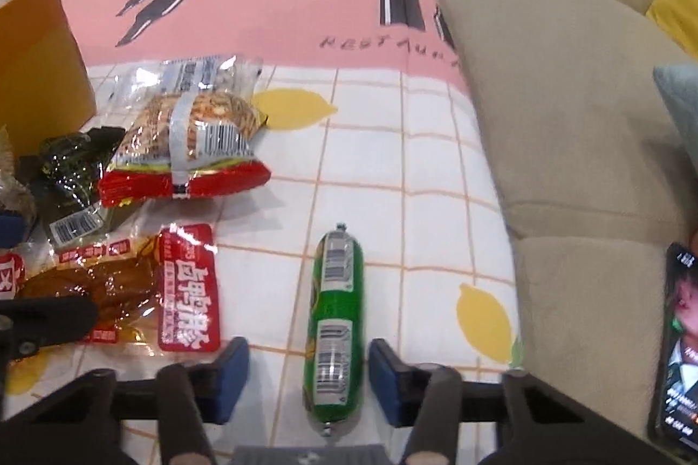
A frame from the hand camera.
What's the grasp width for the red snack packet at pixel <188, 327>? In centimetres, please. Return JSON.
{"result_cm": 2.6}

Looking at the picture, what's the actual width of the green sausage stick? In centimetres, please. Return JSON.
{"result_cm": 2.1}

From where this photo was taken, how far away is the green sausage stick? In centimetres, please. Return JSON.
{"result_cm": 15.0}

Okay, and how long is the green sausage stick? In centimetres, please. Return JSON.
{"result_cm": 8.7}

